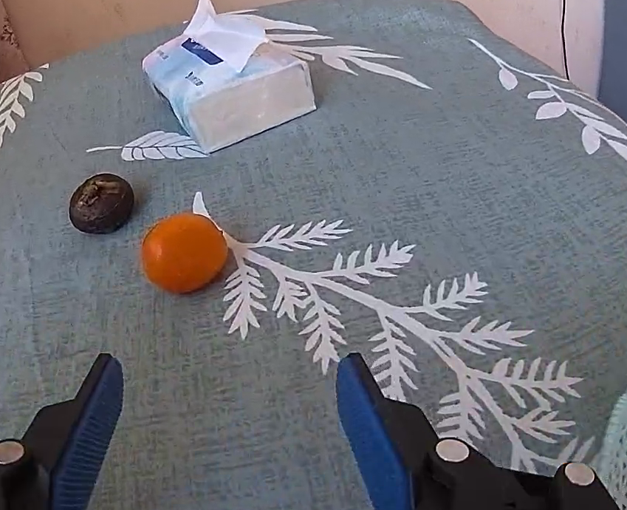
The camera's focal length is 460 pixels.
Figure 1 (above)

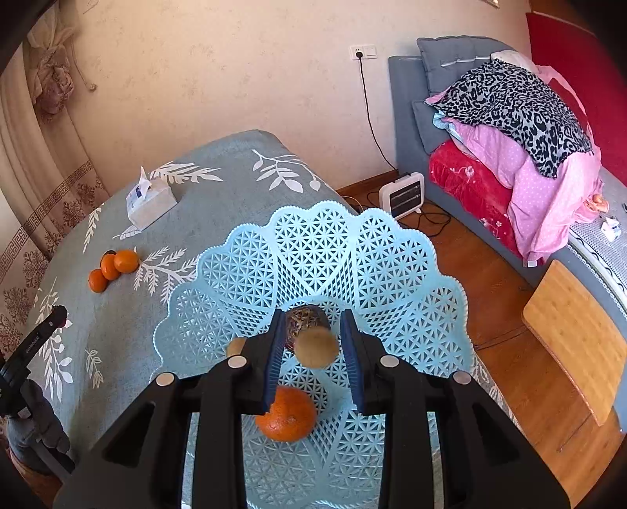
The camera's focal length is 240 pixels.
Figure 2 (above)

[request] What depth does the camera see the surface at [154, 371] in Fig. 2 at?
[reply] Approximately 18.4 cm
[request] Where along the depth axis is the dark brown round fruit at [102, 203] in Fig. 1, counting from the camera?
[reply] Approximately 24.5 cm
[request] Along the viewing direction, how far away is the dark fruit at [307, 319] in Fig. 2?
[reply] Approximately 16.6 cm
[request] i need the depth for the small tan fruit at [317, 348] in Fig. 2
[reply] Approximately 11.4 cm
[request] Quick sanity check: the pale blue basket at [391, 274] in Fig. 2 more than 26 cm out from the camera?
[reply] Nope
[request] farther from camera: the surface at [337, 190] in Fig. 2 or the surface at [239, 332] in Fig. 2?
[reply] The surface at [337, 190] in Fig. 2
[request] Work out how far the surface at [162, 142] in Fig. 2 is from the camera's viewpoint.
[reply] Approximately 91.5 cm
